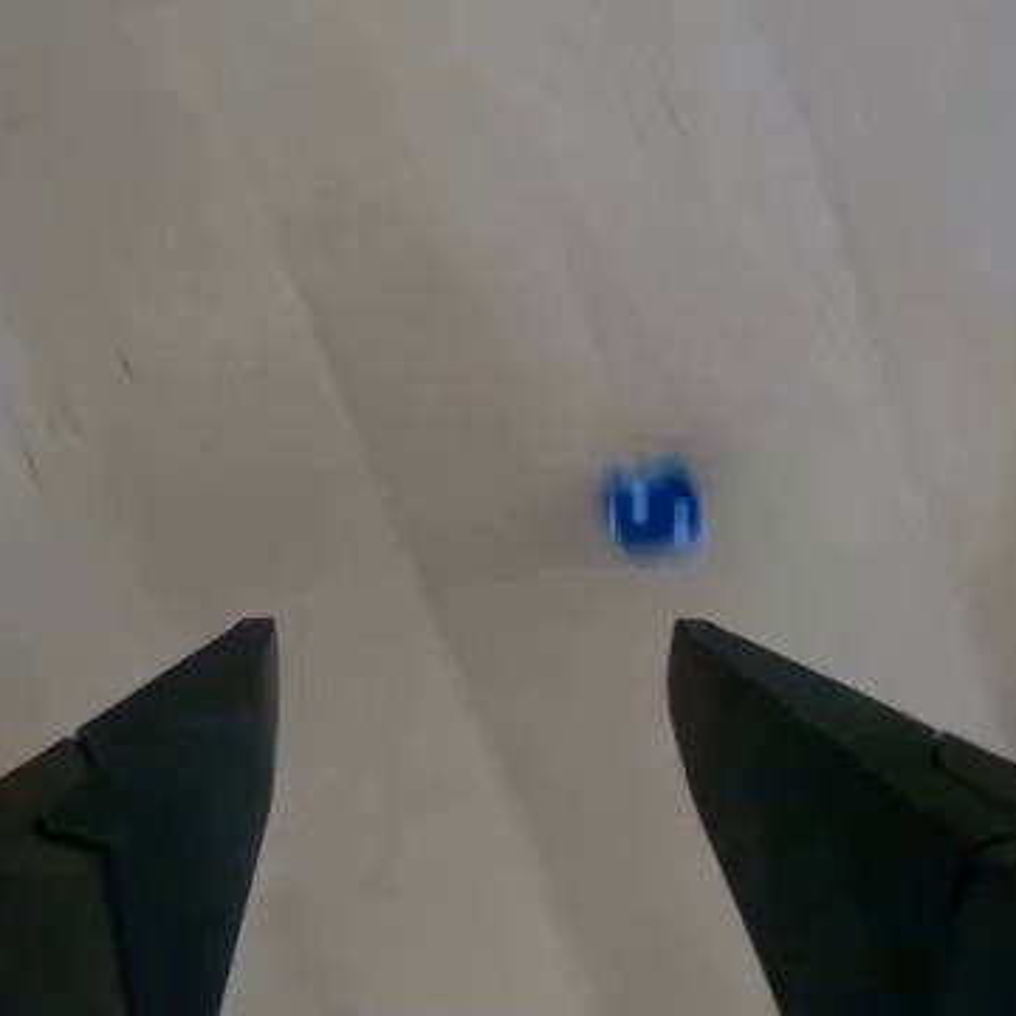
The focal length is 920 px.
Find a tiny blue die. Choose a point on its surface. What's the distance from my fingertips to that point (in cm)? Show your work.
Where the fingertips would meet: pixel (487, 660), depth ≈ 10.9 cm
Tiny blue die: pixel (653, 509), depth ≈ 16.4 cm
Forward = object depth − fingertip depth = 16.4 − 10.9 = 5.5 cm
Right of the fingertips ≈ 3.5 cm
Down from the fingertips ≈ -1.8 cm
Total distance = √(forward² + right² + down²) = √(5.5² + 3.5² + (-1.8)²) = 6.8 cm
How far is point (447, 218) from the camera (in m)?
0.159
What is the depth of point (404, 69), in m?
0.155
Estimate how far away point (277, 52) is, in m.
0.154
